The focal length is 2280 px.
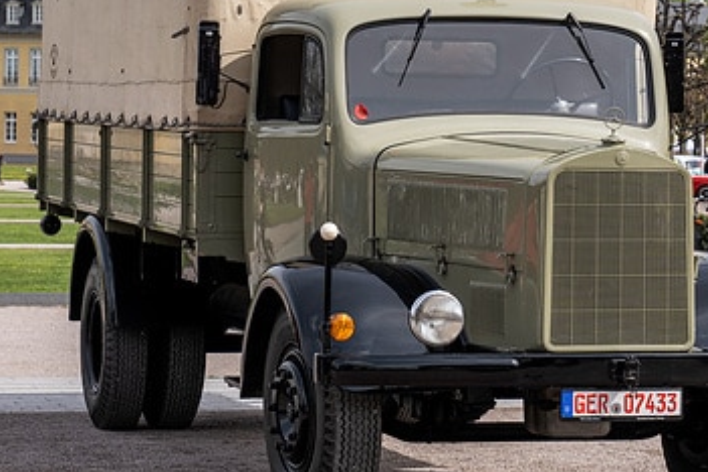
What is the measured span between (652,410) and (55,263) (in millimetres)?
21996

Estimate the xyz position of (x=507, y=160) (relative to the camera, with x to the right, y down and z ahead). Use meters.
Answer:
(0.65, -0.32, 9.67)

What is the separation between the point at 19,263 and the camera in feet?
101

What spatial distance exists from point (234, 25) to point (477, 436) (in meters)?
3.02

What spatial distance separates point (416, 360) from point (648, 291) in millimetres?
1012

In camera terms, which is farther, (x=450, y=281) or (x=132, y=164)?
(x=132, y=164)

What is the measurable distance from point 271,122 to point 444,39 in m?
1.04

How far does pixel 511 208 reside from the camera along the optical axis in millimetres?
9411

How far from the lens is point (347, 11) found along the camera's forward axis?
10.9 m

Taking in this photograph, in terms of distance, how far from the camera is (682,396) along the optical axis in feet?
31.7

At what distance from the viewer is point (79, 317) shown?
48.3 feet

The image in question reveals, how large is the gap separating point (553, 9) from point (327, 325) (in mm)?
2501

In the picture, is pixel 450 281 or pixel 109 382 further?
pixel 109 382

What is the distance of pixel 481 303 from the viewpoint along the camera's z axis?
9.68 m

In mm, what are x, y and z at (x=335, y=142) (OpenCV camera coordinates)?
(-85, -438, 10648)

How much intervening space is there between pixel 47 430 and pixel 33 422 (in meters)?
0.39

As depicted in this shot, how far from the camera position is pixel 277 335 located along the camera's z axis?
33.5 feet

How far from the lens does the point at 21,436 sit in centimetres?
1314

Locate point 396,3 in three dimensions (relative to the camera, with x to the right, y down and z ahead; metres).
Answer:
(0.20, -1.12, 10.98)

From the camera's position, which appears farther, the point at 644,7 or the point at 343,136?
the point at 644,7

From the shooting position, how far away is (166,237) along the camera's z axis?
41.1 ft
